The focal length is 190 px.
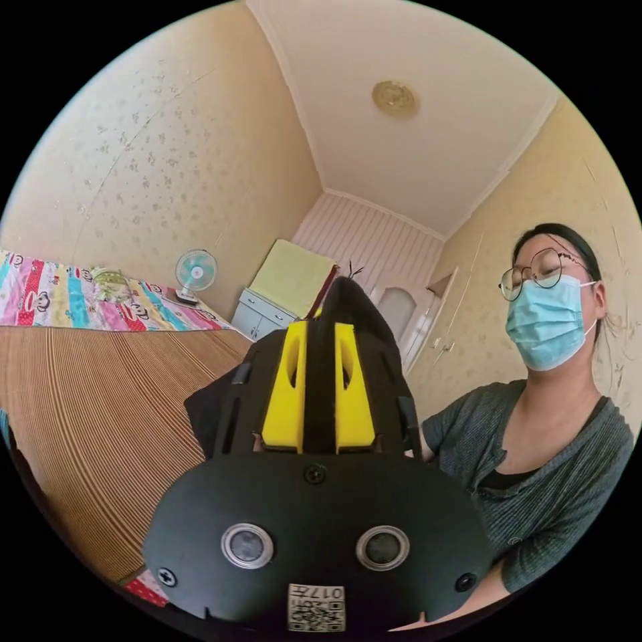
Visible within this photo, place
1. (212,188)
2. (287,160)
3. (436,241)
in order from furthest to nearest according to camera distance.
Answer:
1. (436,241)
2. (287,160)
3. (212,188)

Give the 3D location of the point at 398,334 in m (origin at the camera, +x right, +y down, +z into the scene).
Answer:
(1.125, 0.106, 2.706)

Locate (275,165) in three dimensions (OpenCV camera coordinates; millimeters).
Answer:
(-592, -1968, 1745)

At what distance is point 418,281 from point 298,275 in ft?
6.087

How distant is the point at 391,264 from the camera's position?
2.754m

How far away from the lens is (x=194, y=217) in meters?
1.314

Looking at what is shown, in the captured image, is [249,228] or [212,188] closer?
[212,188]

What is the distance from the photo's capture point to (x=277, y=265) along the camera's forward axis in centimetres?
260.2

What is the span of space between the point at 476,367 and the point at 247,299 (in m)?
2.639

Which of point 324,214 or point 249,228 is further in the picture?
point 324,214

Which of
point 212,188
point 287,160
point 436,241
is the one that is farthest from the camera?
point 436,241

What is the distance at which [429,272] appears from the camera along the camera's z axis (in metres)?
2.667

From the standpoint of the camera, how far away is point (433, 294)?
2629 millimetres

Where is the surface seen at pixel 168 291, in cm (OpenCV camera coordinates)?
(-143.0, -32.2, 136.0)

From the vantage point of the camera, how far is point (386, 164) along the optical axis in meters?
1.789

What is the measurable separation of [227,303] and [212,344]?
1.495 meters

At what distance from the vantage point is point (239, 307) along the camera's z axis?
252.6 cm

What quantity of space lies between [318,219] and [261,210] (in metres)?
1.152

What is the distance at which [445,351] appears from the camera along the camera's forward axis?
1.269m

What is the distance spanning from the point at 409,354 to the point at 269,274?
2408mm

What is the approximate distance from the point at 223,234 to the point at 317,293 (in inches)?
55.44

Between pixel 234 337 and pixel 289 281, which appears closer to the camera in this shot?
pixel 234 337

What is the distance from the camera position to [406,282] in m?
2.715
